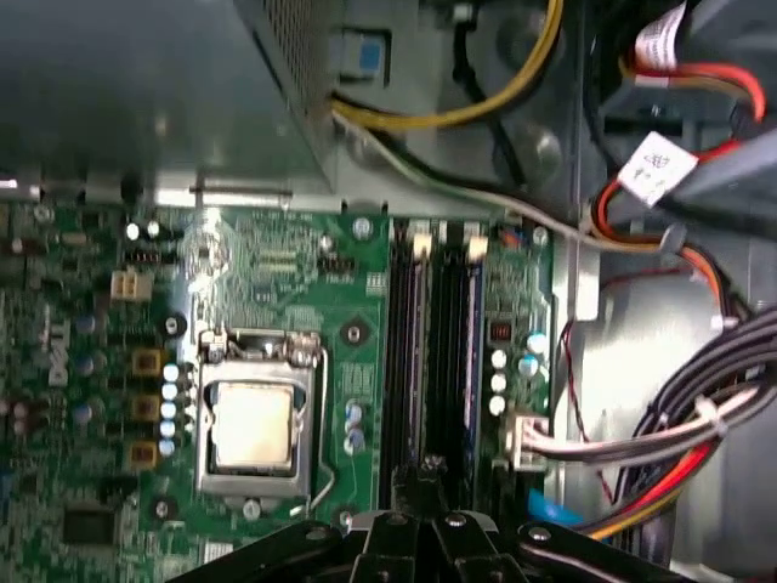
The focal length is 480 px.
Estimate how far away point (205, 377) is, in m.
0.191
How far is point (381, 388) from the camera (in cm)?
19.5
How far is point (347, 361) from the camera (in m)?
0.196
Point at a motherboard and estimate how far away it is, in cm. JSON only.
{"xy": [222, 373], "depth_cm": 19.1}
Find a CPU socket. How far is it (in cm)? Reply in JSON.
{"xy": [257, 373], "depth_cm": 19.1}
